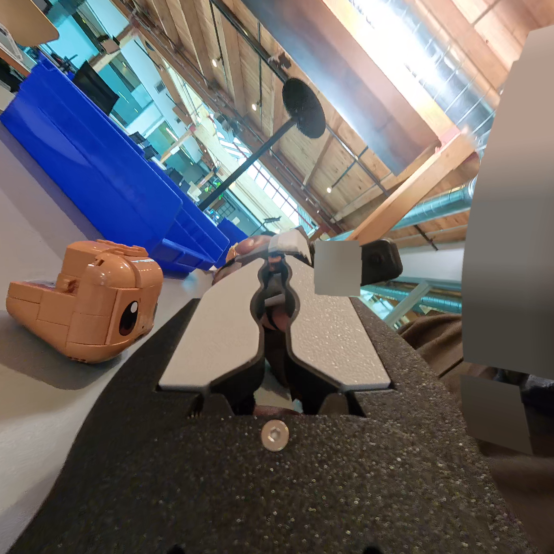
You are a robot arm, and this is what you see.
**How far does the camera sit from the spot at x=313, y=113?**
approx. 5.1 feet

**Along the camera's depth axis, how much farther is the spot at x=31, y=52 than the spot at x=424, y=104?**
approx. 5.3 feet

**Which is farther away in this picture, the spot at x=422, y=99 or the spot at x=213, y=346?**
the spot at x=422, y=99

